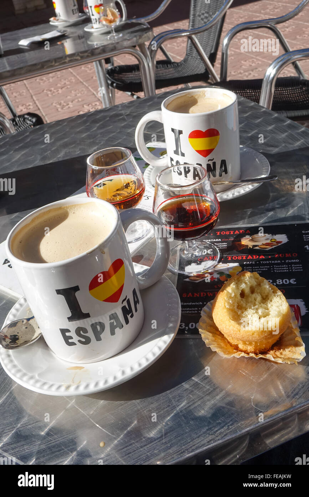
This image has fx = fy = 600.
The depth of the white saucer seen at (x=247, y=171) is 65 cm.
The distance between the lens and the spoon on saucer seen at (x=242, y=181) is 62 cm.
The range from the camera to the muffin is 46 cm.
The depth of the muffin paper wrapper is 45 cm.
From the viewpoint of this photo, the second brandy glass seen at (x=187, y=216) is 54 cm away.
